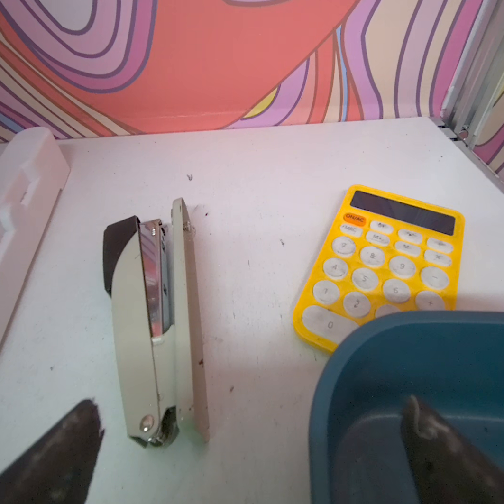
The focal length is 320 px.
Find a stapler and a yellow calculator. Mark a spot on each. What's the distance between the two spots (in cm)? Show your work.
Stapler: pixel (147, 252), depth ≈ 21.5 cm
Yellow calculator: pixel (391, 252), depth ≈ 22.3 cm
Gap across the image ≈ 16.8 cm
Depth gap = 22.3 − 21.5 = 0.8 cm
Total distance = √(gap across the image² + depth gap²) = √(16.8² + 0.8²) = 16.8 cm
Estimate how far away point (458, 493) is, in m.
0.073
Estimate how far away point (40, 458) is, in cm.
7.0
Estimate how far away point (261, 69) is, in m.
0.378
